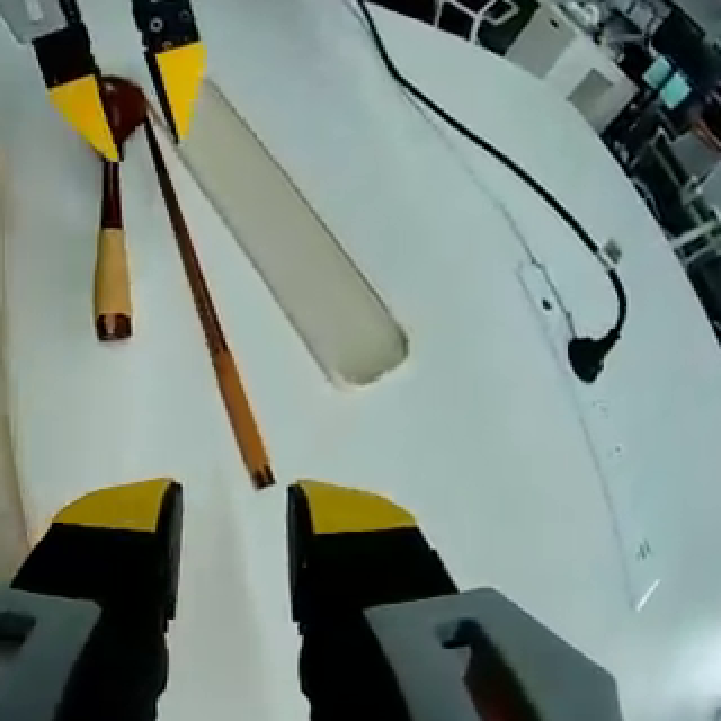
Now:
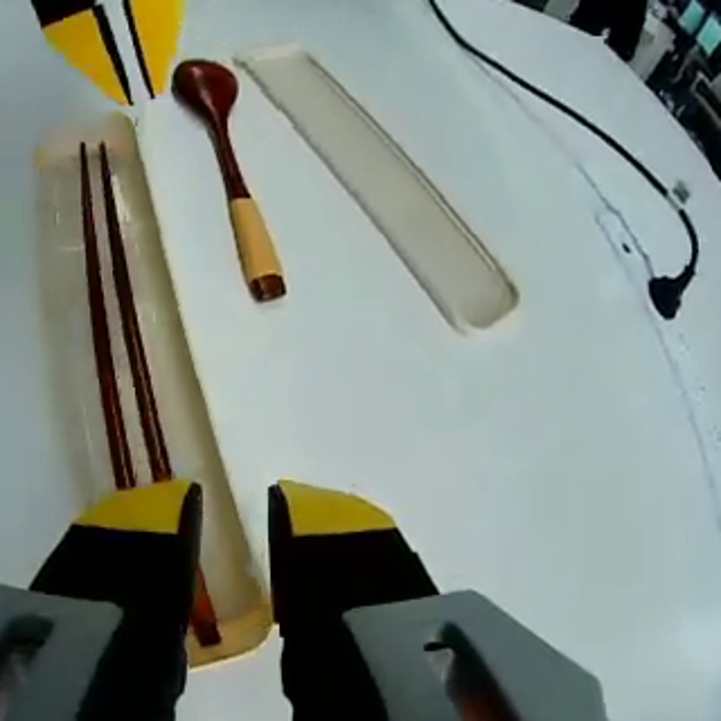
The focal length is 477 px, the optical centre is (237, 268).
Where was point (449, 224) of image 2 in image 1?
[339, 270]
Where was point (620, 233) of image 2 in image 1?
[542, 288]
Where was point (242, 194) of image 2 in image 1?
[114, 224]
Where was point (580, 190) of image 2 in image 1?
[503, 241]
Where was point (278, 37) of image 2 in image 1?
hidden
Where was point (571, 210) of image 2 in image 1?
[488, 263]
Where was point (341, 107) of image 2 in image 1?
[242, 135]
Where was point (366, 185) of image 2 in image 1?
[250, 222]
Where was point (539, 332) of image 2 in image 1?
[428, 395]
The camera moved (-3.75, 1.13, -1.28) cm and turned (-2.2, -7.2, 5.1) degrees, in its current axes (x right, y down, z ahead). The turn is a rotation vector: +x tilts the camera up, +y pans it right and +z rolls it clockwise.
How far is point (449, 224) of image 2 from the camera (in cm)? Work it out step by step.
Match in image 1: (339, 270)
Lens distortion: too large to triangulate
Depth by eye ≈ 26.0 cm
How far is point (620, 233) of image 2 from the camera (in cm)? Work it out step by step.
Match in image 1: (542, 288)
Lens distortion: too large to triangulate
Depth by eye ≈ 30.4 cm
